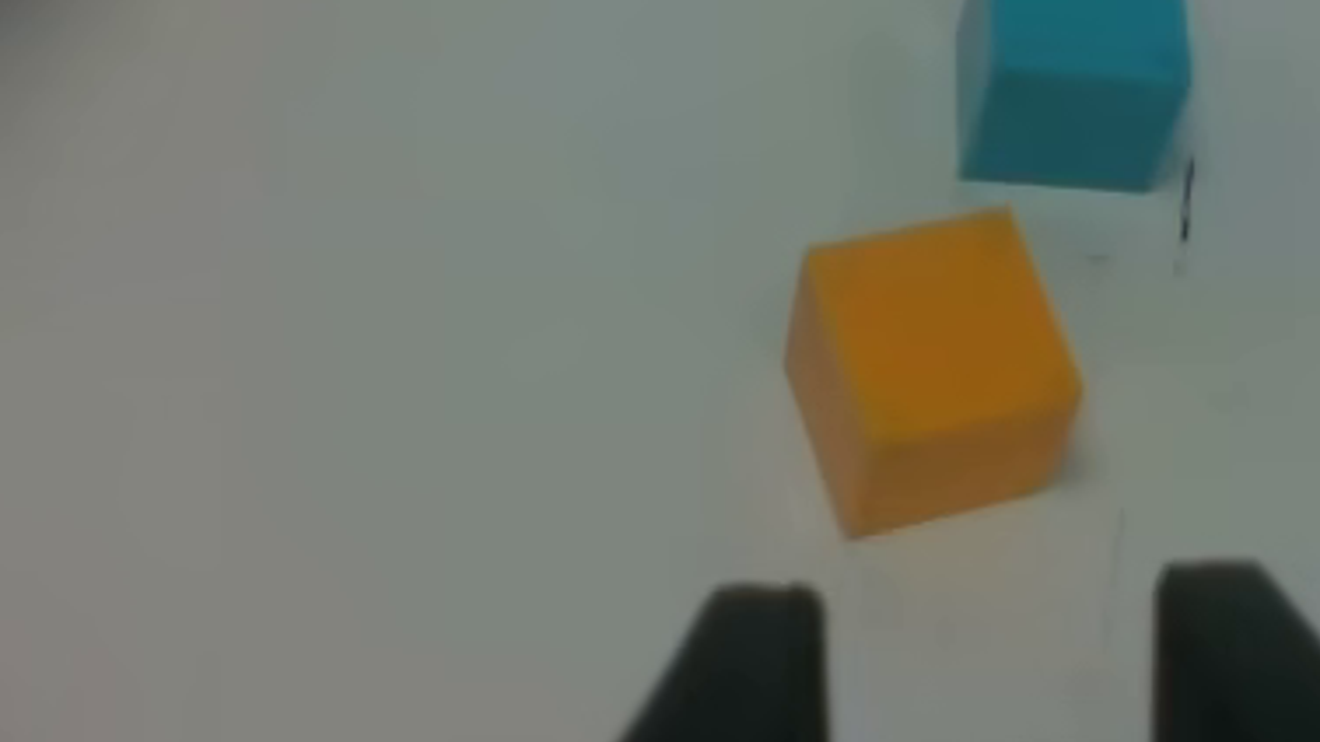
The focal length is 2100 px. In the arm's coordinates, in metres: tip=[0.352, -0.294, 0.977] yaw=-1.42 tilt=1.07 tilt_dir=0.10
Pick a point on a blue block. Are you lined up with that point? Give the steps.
Blue block: pixel (1076, 40)
Where the gripper would land if lowered straight down: below the image
Offset right in the image ≈ 0.052 m
Offset up in the image ≈ 0.228 m
Image right, in the arm's axes = (cos(yaw), sin(yaw)) = (cos(-1.42), sin(-1.42)) = (0.150, -0.989)
Image up, in the arm's axes = (-sin(yaw), cos(yaw)) = (0.989, 0.150)
Move = offset right * image right + offset up * image up = 0.052 * (0.150, -0.989) + 0.228 * (0.989, 0.150) = (0.233, -0.017) m
New position = tip + move = (0.352, -0.294) + (0.233, -0.017) = (0.585, -0.311) m
Distance to move = sqrt(0.233^2 + (-0.017)^2) = 0.234 m
Lined up (within 0.02 m)? 0.234 >= 0.02, so no
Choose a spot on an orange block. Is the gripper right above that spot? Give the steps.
Orange block: pixel (929, 365)
Where the gripper would land if lowered straight down: below the image
Offset right in the image ≈ 0.022 m
Offset up in the image ≈ 0.151 m
Image right, in the arm's axes = (cos(yaw), sin(yaw)) = (cos(-1.42), sin(-1.42)) = (0.150, -0.989)
Image up, in the arm's axes = (-sin(yaw), cos(yaw)) = (0.989, 0.150)
Move = offset right * image right + offset up * image up = 0.022 * (0.150, -0.989) + 0.151 * (0.989, 0.150) = (0.153, 0.001) m
New position = tip + move = (0.352, -0.294) + (0.153, 0.001) = (0.505, -0.293) m
Distance to move = sqrt(0.153^2 + 0.001^2) = 0.153 m
Lined up (within 0.02 m)? 0.153 >= 0.02, so no
